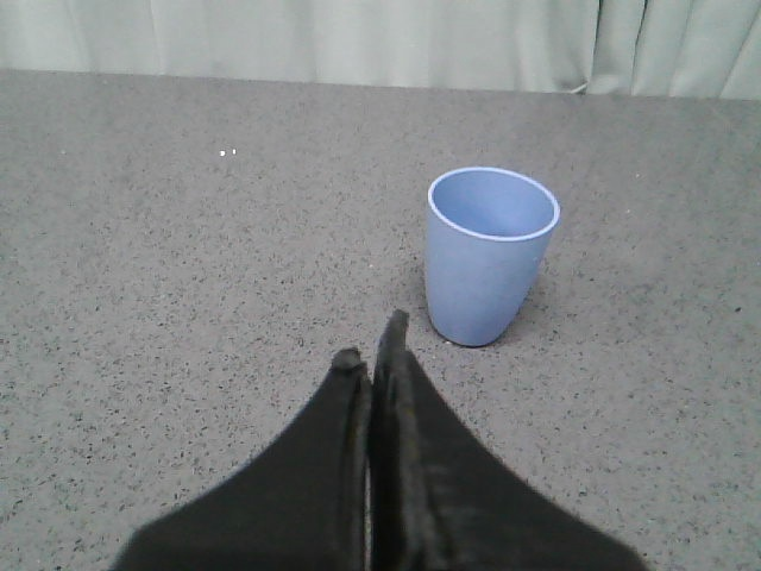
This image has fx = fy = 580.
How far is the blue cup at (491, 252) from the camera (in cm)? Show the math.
Physical span ≈ 11.8 cm
Opposite edges: (487, 344), (495, 168)
Apparent span = √((495 - 487)² + (344 - 168)²) = 176 px
Distance = focal length × physical span / apparent span = 580 × 11.8 / 176 = 38.9 cm
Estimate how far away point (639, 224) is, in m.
0.526
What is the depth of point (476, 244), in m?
0.330
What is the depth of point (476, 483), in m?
0.073
